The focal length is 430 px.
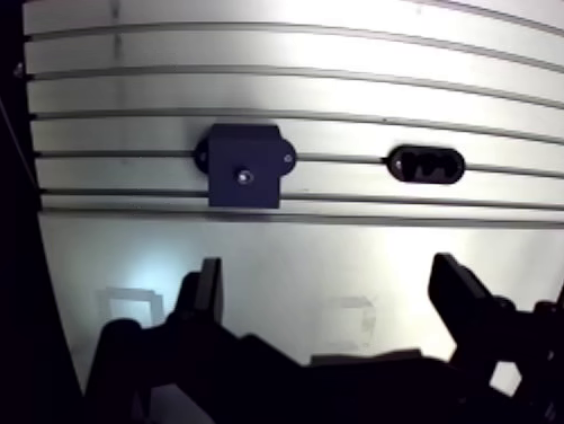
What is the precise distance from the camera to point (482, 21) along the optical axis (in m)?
0.450

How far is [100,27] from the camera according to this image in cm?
43.2

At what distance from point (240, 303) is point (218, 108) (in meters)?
0.257

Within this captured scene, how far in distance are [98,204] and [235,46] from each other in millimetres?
259

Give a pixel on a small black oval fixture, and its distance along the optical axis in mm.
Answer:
(426,165), 493 mm

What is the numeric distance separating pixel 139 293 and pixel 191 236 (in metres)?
0.118

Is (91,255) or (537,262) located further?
(537,262)

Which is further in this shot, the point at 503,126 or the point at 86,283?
the point at 86,283

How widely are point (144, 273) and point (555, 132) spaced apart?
0.597 m

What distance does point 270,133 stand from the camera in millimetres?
451

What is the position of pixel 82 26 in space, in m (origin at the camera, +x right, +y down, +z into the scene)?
(-0.225, -0.215, 0.425)

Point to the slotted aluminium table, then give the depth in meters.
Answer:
(339, 69), 0.467 meters

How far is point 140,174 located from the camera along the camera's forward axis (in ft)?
1.644

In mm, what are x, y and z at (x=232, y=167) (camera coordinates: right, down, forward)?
(-50, -45, 434)

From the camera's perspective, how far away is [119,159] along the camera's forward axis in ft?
1.612

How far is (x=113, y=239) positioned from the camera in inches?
20.48

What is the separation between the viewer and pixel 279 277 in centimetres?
55.8

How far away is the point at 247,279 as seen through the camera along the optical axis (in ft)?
1.824

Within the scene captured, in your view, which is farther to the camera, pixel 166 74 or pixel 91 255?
pixel 91 255

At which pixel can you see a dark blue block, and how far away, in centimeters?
(244, 169), 43.4 centimeters
